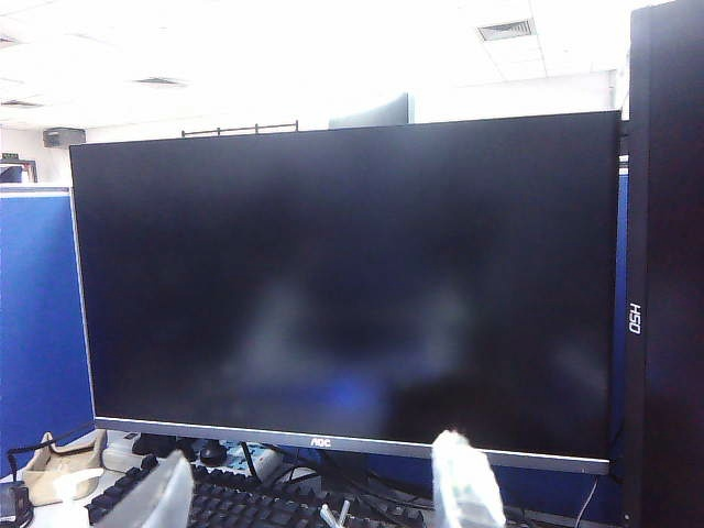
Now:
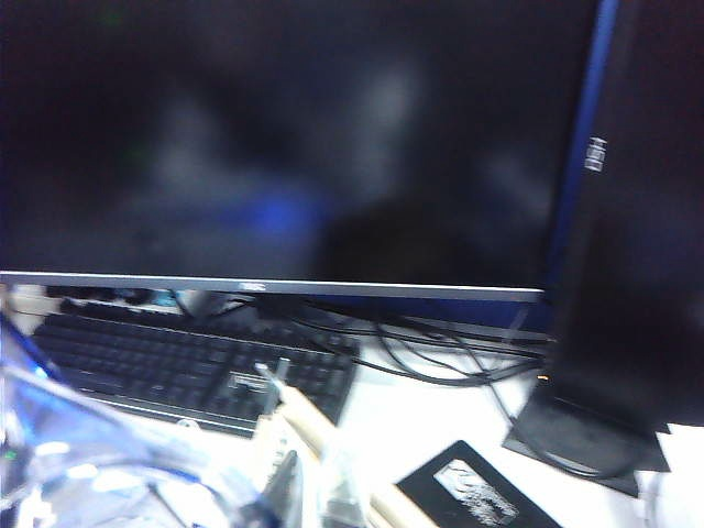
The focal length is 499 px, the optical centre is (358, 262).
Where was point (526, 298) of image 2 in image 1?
[594, 470]
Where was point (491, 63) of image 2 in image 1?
[532, 246]
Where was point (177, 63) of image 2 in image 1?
[282, 246]
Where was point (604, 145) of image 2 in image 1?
[638, 310]
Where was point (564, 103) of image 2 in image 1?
[603, 279]
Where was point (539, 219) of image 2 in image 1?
[596, 385]
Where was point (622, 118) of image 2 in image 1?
[653, 287]
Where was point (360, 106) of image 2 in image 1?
[423, 279]
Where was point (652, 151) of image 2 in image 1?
[688, 315]
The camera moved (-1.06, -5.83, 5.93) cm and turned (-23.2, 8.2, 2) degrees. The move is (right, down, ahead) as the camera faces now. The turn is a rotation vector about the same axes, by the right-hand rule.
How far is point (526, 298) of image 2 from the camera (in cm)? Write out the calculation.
Same point in image 1: (594, 470)
Lens distortion: small
With the camera's turn undone = (594, 470) rotated by (23.2, -8.2, -2) degrees = (500, 246)
Parallax in y = 246 − 298 = -52 px
Pixels from centre = 246 − 262 = -16 px
Depth = (focal length × move down − pixels from centre × move ahead) ÷ parallax = (499 × (-5.83) − (-16) × 5.93) ÷ (-52) = (-2909.17 − (-94.88)) ÷ (-52) = -2814.29 ÷ (-52) = 54.1 cm
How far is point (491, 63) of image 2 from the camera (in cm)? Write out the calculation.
Same point in image 1: (532, 246)
Lens distortion: small
With the camera's turn undone = (532, 246) rotated by (23.2, -8.2, -2) degrees = (463, 28)
Parallax in y = 28 − 63 = -35 px
Pixels from centre = 28 − 262 = -234 px
Depth = (focal length × move down − pixels from centre × move ahead) ÷ parallax = (499 × (-5.83) − (-234) × 5.93) ÷ (-35) = (-2909.17 − (-1387.62)) ÷ (-35) = -1521.55 ÷ (-35) = 43.5 cm
